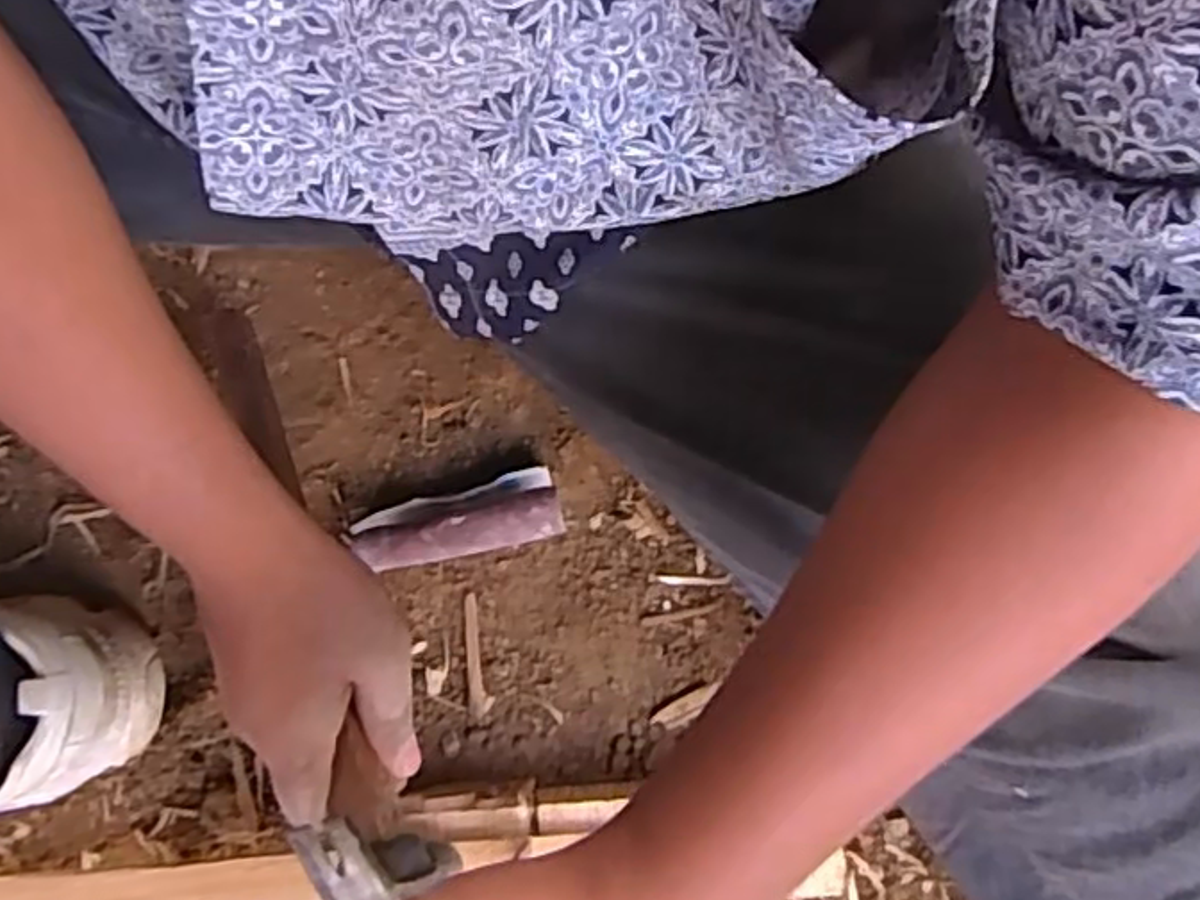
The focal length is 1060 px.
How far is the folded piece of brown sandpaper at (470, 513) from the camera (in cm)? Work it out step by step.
Endpoints: (354, 554), (558, 495)
Actual size ≈ 10.5 cm
Apparent size = √((558 − 354)² + (554 − 495)²) = 212 px
Depth = focal length × actual size ÷ apparent size = 1060 × 10.5 ÷ 212 = 52.5 cm
